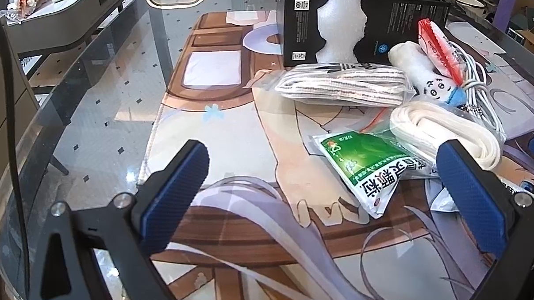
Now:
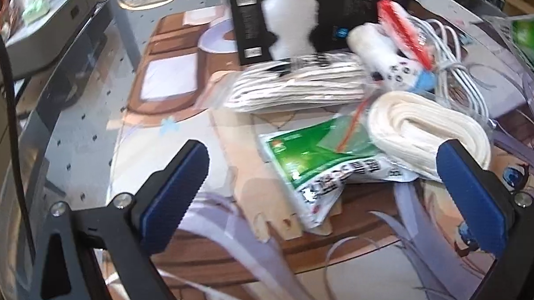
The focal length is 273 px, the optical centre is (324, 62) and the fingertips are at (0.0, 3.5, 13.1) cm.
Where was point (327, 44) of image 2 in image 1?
[368, 57]
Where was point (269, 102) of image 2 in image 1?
[317, 94]
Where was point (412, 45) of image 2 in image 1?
[447, 63]
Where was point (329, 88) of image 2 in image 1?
[372, 90]
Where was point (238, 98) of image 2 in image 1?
[289, 86]
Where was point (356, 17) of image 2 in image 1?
[397, 36]
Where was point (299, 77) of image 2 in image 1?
[346, 76]
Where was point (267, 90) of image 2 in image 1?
[316, 82]
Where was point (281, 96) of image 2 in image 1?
[328, 90]
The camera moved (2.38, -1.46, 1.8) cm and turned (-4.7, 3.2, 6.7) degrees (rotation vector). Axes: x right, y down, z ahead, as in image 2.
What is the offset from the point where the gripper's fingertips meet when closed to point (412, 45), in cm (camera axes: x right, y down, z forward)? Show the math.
Match in image 1: (447, 63)
Lens distortion: too large to triangulate
Estimated depth ≈ 20.0 cm
Right of the camera ≈ 6.8 cm
Down from the camera ≈ -1.4 cm
From the fingertips = (right, down, depth) - fingertips = (6.8, -1.4, 20.0) - (0.0, 3.5, 13.1) = (6.8, -4.9, 6.9) cm
Is that point where the fingertips would close? no
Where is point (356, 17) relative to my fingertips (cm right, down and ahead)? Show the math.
Match in image 1: (397, 36)
Lens distortion: small
Corrected for the turn = (397, 36) rotated by (4.7, -3.2, -6.7) degrees = (377, 6)
Shift in x = 377 - 356 = 21 px
Pixels from centre = 377 - 324 = 53 px
Depth = (focal length × move right - pixels from centre × move ahead) / shift = (273 × 2.38 - 53 × 1.8) / 21 = (649.74 - 95.4) / 21 = 554.34 / 21 = 26.4 cm
Right of the camera = (x - centre x) × depth / focal length = (356 - 324) × 26.4 / 273 = 3.1 cm
Down from the camera = (y - centre y) × depth / focal length = (17 - 62) × 26.4 / 273 = -4.4 cm
From the fingertips = (right, down, depth) - fingertips = (3.1, -4.4, 26.4) - (0.0, 3.5, 13.1) = (3.1, -7.9, 13.3) cm
Is that point where the fingertips would close? no
